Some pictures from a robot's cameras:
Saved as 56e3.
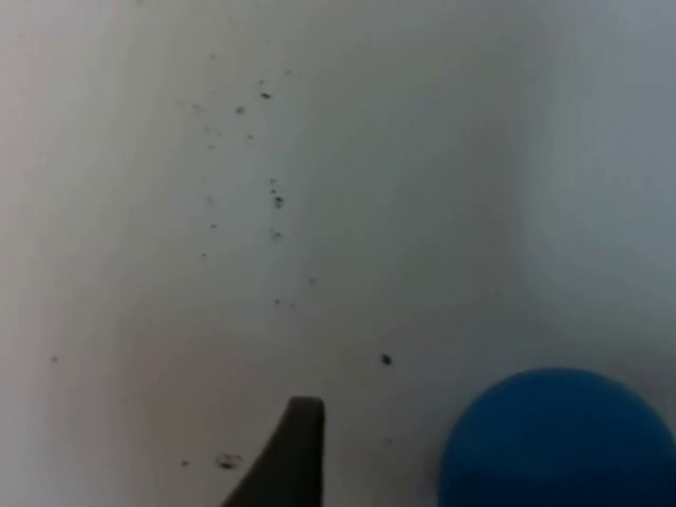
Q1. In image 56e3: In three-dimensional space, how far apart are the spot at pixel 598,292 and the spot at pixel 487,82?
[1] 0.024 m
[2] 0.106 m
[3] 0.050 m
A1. 3

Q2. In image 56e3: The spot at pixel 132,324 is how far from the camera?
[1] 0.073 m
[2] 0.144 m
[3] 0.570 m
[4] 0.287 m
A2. 2

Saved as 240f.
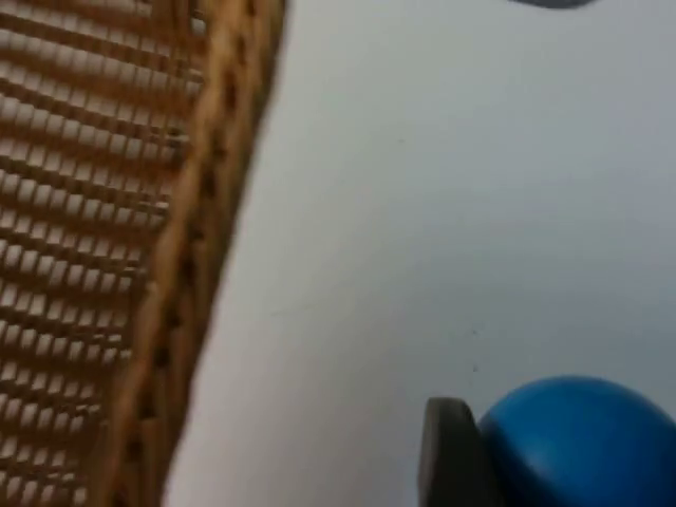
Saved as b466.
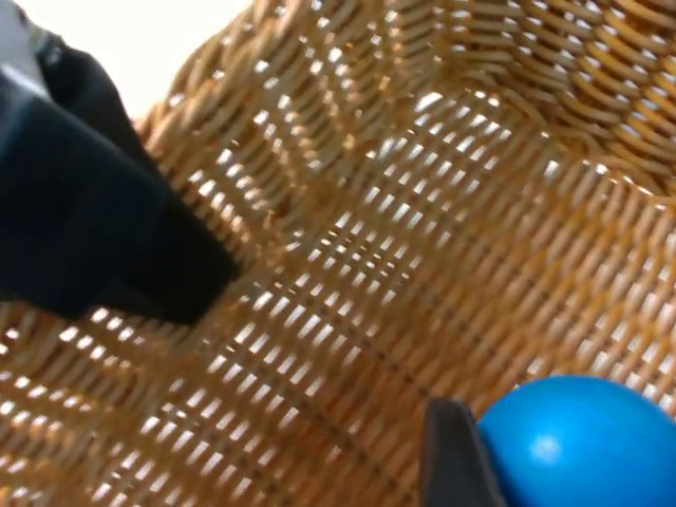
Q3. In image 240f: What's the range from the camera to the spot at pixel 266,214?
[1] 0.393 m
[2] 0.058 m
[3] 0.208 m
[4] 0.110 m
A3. 1

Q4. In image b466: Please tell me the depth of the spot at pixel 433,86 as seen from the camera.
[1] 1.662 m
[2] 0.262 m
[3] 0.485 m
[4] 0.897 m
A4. 2

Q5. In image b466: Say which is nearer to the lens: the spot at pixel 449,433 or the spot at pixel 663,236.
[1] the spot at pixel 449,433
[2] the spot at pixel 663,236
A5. 1

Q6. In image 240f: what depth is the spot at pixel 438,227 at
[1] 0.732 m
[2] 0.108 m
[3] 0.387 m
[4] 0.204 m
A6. 3

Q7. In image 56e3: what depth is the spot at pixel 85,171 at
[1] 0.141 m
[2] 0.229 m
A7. 1

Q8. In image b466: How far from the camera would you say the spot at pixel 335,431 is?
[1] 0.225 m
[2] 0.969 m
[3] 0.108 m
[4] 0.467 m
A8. 1

